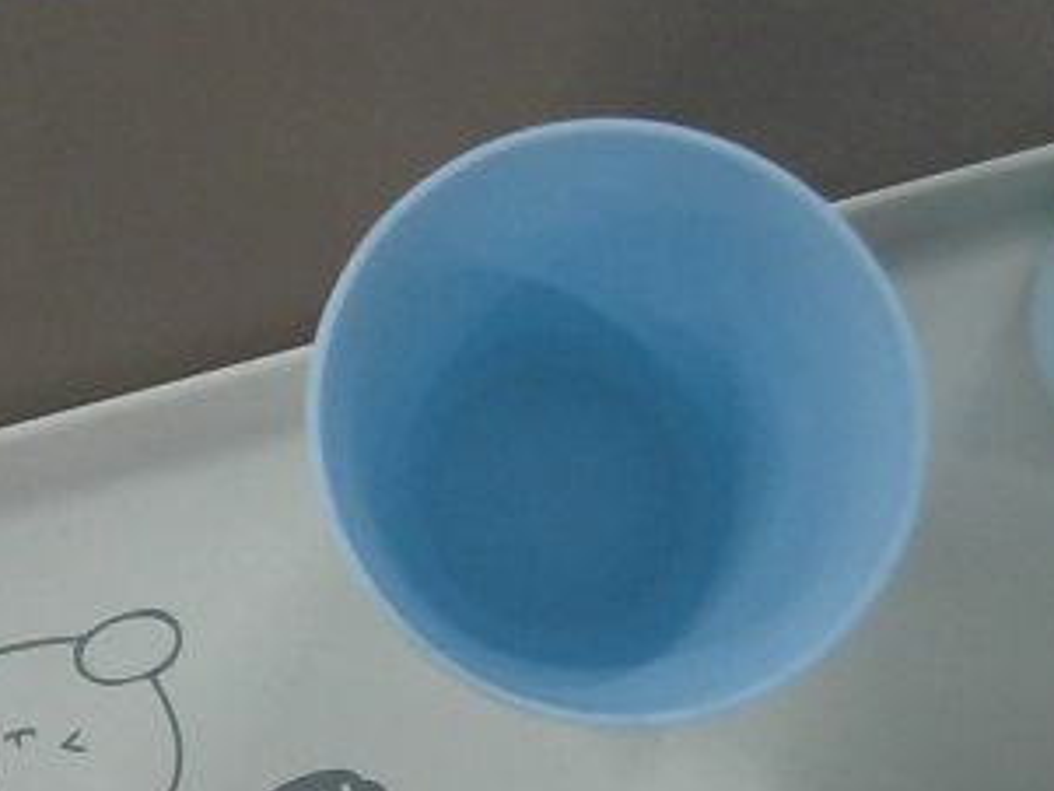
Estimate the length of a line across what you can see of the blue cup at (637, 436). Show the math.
Physical size ~ 7.6 cm
Endpoints: (401, 200), (840, 638)
Apparent size = sqrt((840 - 401)**2 + (638 - 200)**2) = 620 px
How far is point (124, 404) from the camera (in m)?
0.280
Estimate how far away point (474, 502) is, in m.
0.281
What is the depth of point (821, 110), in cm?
28.7
